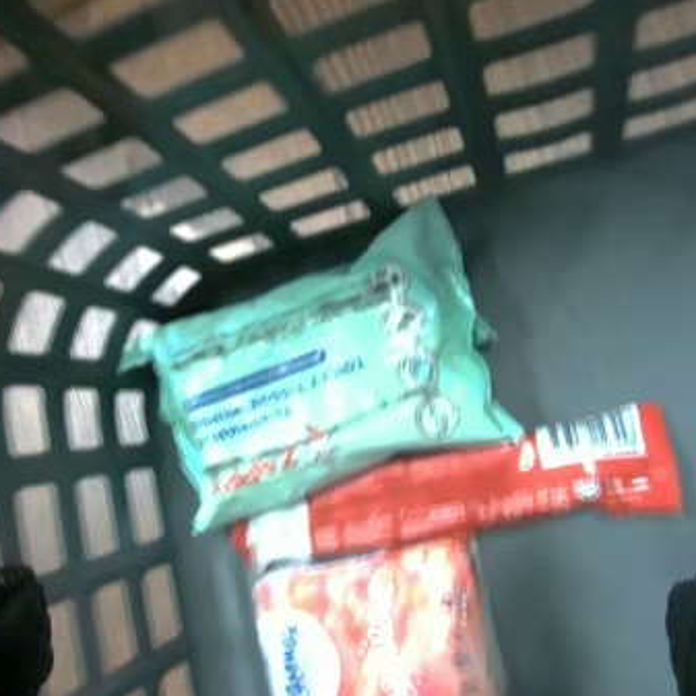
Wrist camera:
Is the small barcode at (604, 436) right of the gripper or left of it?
right

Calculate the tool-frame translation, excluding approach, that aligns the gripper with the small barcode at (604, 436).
2.9 in to the right, then 1.6 in down

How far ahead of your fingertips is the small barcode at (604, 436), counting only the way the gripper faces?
4.3 in

